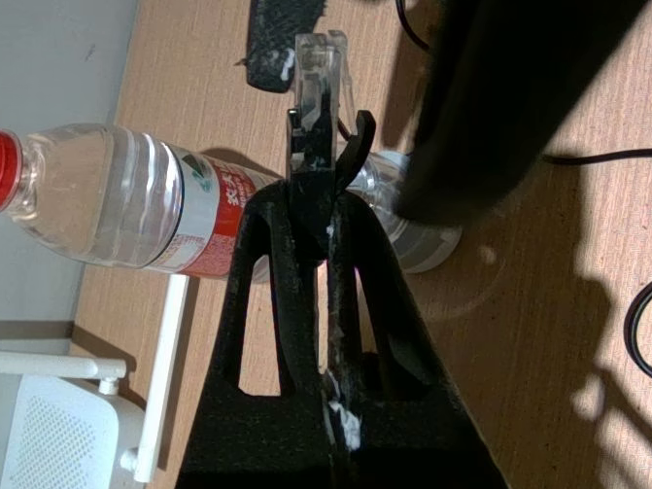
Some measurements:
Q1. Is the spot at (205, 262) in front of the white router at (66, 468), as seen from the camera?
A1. Yes

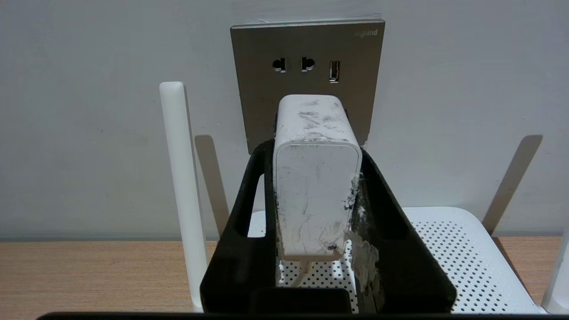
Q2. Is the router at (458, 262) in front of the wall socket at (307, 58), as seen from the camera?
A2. No

